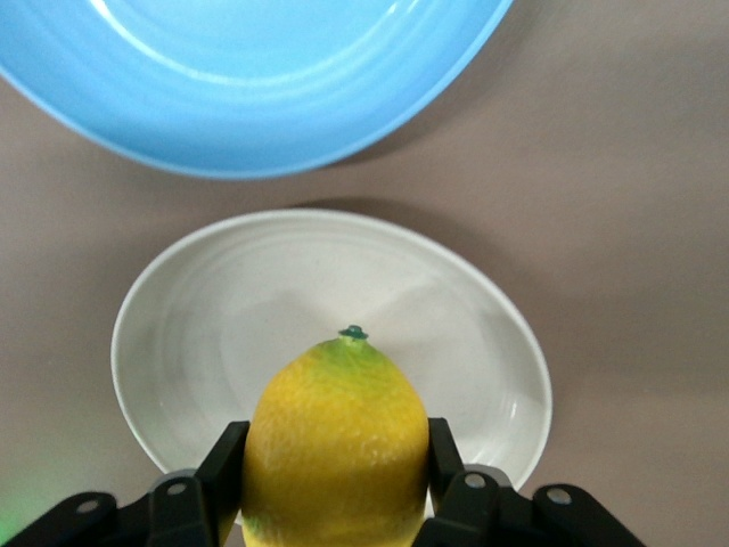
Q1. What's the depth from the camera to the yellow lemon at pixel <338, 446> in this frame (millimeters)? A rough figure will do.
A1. 123

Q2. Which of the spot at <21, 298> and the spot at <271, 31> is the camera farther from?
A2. spot at <21, 298>

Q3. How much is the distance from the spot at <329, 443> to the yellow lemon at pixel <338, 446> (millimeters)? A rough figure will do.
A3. 3

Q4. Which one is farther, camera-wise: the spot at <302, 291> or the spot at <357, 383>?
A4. spot at <302, 291>

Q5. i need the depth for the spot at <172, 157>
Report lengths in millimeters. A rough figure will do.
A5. 153

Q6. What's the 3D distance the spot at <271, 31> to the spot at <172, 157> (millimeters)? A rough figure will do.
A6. 56

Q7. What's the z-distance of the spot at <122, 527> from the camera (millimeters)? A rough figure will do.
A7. 103

